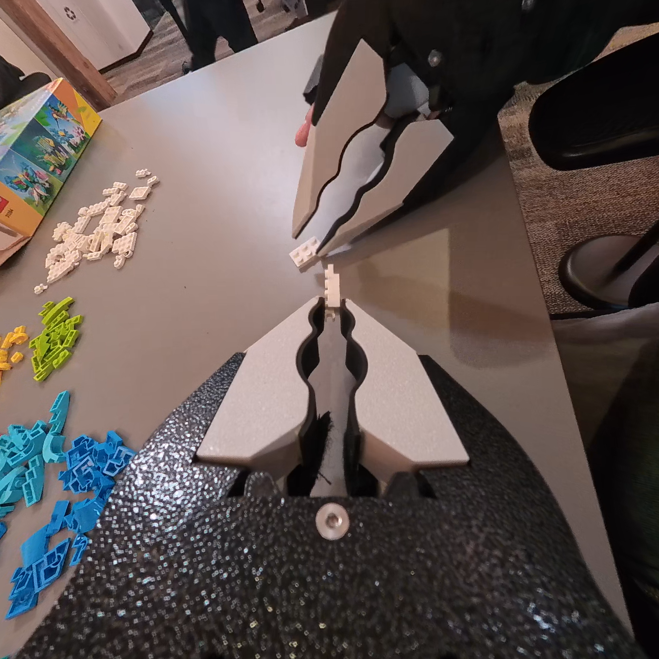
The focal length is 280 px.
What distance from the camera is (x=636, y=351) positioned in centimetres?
20.7

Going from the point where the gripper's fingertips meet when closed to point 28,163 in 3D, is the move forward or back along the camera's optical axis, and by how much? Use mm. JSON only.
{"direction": "forward", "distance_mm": 218}

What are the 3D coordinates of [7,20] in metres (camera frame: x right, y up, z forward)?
(-3.490, 3.346, 2.993)

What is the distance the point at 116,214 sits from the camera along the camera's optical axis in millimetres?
311

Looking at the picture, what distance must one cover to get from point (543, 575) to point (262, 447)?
5.5 cm

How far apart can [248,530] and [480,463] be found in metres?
0.051

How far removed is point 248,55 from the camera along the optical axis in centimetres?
39.1

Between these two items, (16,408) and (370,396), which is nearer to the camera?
(370,396)

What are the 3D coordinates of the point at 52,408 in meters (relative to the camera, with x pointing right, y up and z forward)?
(-0.214, -0.061, 0.214)

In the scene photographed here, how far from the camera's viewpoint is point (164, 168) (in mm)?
331

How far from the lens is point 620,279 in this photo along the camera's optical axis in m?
0.721

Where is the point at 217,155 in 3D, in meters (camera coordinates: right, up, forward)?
(-0.124, 0.193, 0.307)

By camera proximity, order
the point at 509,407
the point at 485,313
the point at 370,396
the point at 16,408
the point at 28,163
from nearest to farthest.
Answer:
the point at 370,396, the point at 509,407, the point at 485,313, the point at 16,408, the point at 28,163

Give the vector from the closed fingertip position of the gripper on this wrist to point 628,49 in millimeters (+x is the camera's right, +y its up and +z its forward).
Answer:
(186, 159, 20)

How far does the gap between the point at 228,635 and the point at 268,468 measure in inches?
1.16

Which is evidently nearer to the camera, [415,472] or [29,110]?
[415,472]

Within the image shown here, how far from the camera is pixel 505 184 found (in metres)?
0.177

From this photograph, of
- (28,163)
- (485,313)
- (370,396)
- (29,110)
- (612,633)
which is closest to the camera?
(612,633)

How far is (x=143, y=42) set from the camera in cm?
321.9

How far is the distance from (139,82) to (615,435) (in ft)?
13.418

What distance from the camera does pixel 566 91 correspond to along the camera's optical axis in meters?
0.180

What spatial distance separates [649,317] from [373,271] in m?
0.239

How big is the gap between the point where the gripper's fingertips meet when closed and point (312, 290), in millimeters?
43

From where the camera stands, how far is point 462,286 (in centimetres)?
16.0

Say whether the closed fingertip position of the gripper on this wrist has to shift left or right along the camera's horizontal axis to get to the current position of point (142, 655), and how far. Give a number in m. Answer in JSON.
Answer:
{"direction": "left", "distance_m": 0.025}

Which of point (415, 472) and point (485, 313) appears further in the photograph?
point (485, 313)

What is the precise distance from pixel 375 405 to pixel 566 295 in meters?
0.977
